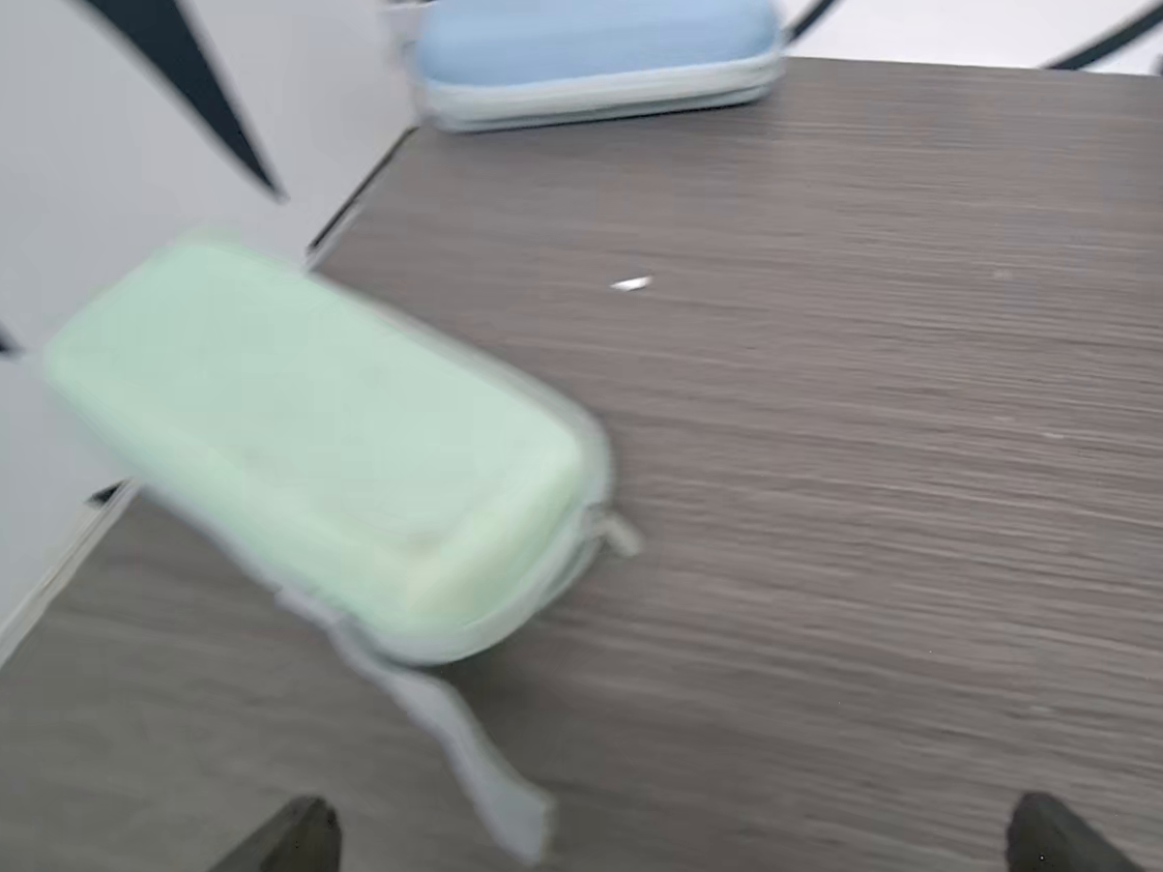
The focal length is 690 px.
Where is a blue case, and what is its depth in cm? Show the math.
Location: (590, 31)
Opposite edges: (411, 64), (783, 30)
Apparent span = sqrt((783 - 411)**2 + (64 - 30)**2) = 374 px
Physical span ~ 17.5 cm
Distance = focal length * physical span / apparent span = 690 * 17.5 / 374 = 32.3 cm
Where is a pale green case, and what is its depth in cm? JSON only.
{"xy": [311, 430], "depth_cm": 17.7}
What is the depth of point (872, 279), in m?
0.269
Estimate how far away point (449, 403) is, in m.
0.185
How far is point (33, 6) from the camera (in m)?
0.240
